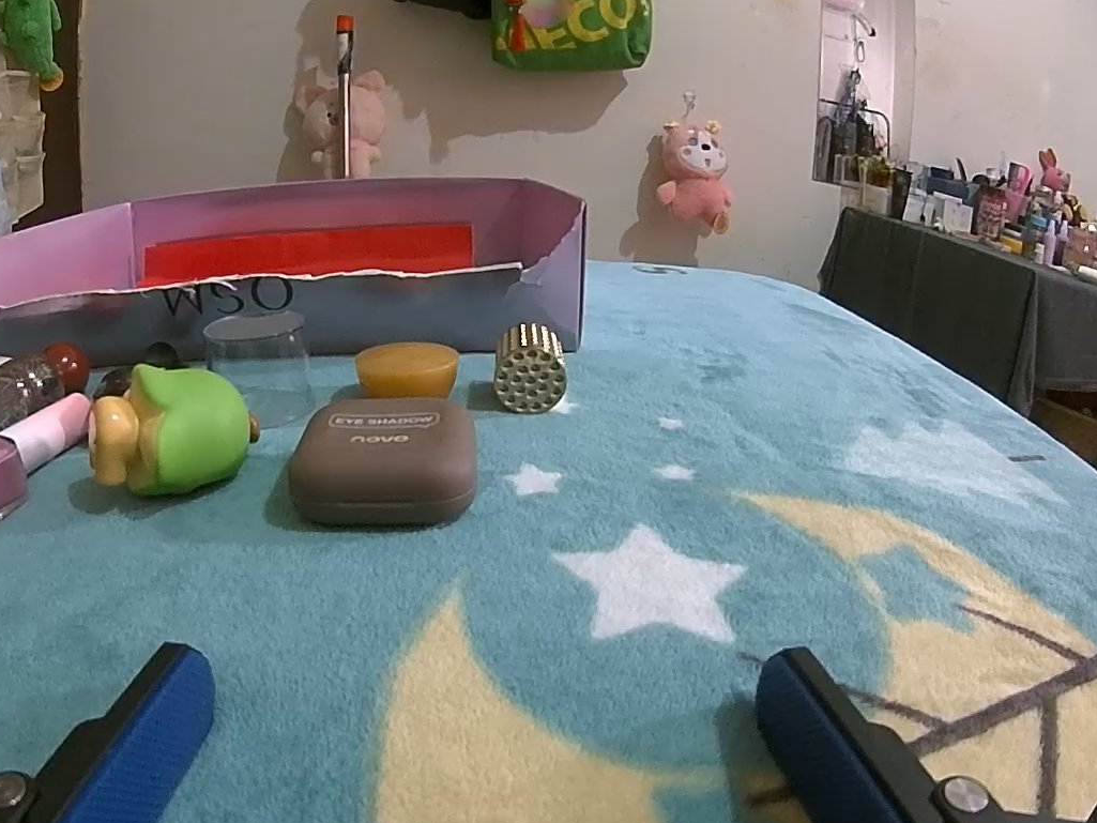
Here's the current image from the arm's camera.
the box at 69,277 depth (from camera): 35.3 cm
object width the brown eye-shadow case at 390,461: 4.6 cm
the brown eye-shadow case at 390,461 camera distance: 15.8 cm
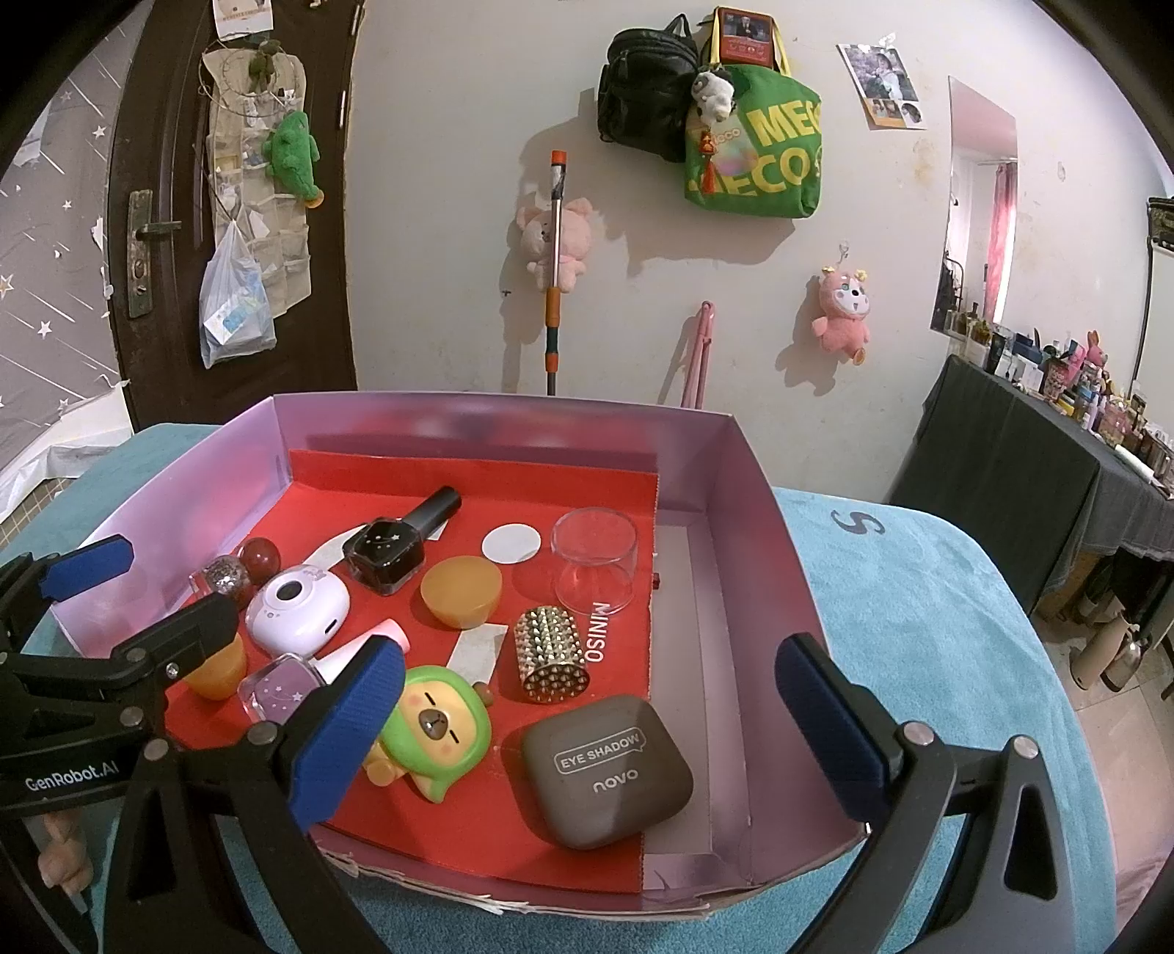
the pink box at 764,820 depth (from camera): 11.3 cm
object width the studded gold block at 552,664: 2.3 cm
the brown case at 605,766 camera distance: 12.2 cm
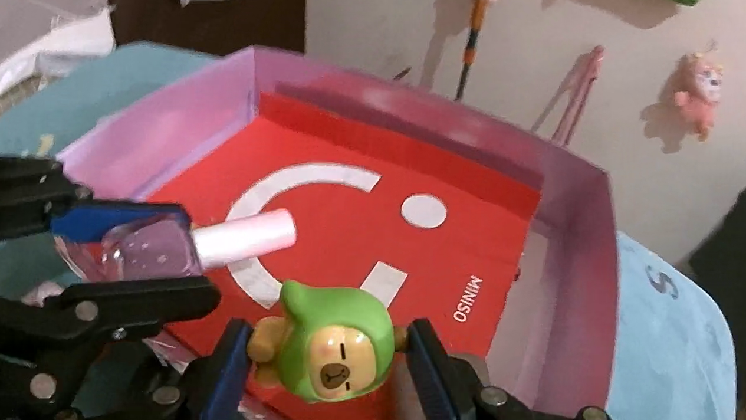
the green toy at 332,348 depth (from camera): 10.1 cm
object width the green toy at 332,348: 4.4 cm
